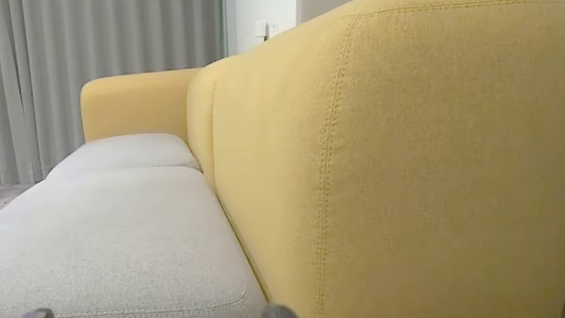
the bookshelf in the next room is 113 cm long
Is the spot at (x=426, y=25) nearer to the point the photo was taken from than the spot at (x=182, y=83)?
yes

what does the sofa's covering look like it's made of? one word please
fabric

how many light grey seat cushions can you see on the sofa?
two

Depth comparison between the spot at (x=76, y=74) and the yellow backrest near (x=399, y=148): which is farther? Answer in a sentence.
The spot at (x=76, y=74) is farther.

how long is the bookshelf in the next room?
113 cm

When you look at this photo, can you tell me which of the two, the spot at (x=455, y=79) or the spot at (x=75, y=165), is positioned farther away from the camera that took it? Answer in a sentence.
The spot at (x=75, y=165) is more distant.

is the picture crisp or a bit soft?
a bit soft

